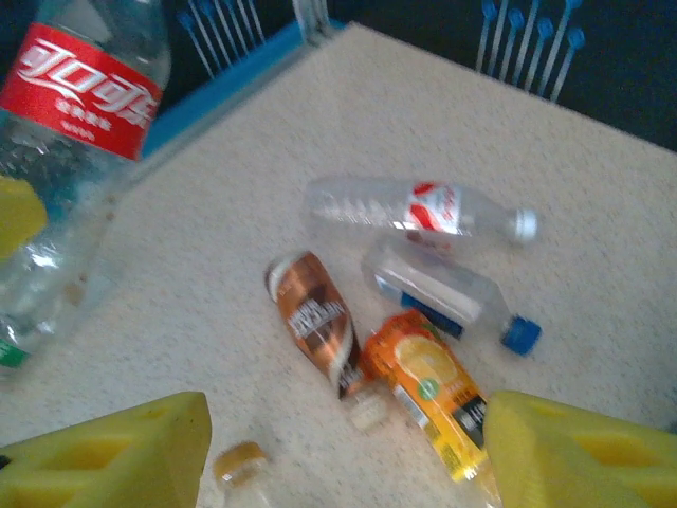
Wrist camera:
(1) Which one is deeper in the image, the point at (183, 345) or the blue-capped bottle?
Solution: point at (183, 345)
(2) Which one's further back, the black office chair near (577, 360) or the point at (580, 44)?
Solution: Black office chair not visible
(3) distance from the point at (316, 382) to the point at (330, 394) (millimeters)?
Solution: 17
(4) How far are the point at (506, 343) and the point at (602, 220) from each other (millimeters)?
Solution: 189
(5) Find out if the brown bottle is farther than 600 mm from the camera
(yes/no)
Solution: No
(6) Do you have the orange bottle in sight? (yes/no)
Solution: Yes
